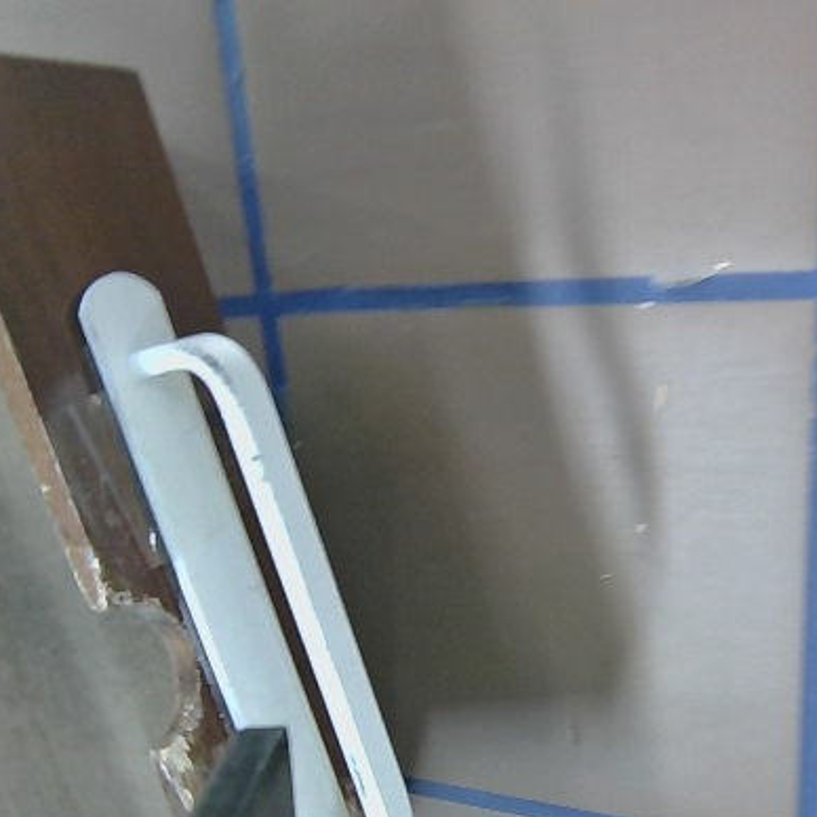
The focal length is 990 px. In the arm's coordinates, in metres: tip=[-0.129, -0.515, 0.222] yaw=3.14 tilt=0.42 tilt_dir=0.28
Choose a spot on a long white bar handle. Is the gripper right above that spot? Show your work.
Long white bar handle: at (146, 363)
Going straight down, the gripper lands at: (806, 428)
Offset right in the image: about -0.144 m
Offset up in the image: about 0.043 m
Image right, in the arm's axes = (cos(yaw), sin(yaw)) = (cos(3.14), sin(3.14)) = (-1.000, 0.002)
Image up, in the arm's axes = (-sin(yaw), cos(yaw)) = (-0.002, -1.000)
Move = offset right * image right + offset up * image up = -0.144 * (-1.000, 0.002) + 0.043 * (-0.002, -1.000) = (0.144, -0.043) m
Target = tip + move = (-0.129, -0.515) + (0.144, -0.043) = (0.015, -0.558) m
Length of the move = sqrt(0.144^2 + (-0.043)^2) = 0.150 m
Lined up (within 0.02 m)? 0.150 >= 0.02, so no
